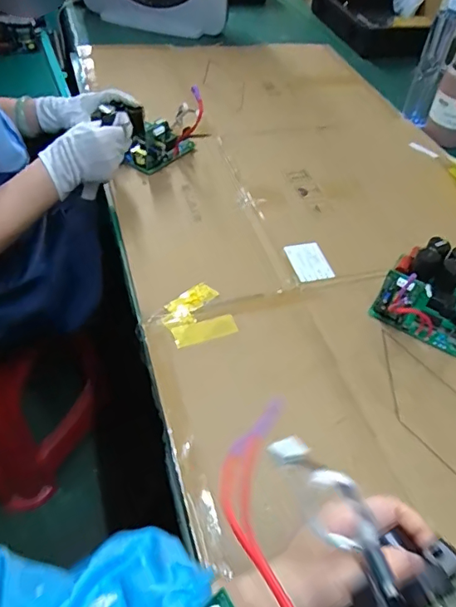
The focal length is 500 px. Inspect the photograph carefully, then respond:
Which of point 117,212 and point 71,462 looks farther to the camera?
point 71,462

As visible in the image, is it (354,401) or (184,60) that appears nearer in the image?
(354,401)

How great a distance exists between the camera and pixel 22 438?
1030 millimetres

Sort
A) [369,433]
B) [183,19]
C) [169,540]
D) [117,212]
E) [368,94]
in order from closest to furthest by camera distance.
1. [169,540]
2. [369,433]
3. [117,212]
4. [368,94]
5. [183,19]

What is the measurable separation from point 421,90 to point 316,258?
0.535 m

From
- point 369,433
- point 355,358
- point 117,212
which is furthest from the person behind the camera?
point 117,212

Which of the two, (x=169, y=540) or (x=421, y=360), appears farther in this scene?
(x=421, y=360)

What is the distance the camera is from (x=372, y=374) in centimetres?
56.1

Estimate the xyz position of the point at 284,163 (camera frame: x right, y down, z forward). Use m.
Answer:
(0.097, -0.239, 0.837)

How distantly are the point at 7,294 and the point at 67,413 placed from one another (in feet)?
1.460

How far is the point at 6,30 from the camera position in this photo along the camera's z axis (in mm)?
1389

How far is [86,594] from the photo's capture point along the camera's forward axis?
12.21 inches

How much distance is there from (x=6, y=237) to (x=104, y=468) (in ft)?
2.276

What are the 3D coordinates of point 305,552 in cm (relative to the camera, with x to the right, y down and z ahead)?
(4.6, 14.7, 29.4)

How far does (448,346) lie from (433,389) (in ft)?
0.236

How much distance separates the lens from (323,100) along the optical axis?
1.038m

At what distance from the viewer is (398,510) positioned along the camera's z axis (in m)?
0.320

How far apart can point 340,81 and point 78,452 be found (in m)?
1.025

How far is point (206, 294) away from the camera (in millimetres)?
618

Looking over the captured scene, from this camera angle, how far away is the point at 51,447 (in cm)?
109.2

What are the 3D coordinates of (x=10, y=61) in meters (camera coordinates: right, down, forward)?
(-0.599, -0.670, 1.385)

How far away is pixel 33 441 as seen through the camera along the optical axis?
1049 millimetres

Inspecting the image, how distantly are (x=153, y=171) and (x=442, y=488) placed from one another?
1.985ft
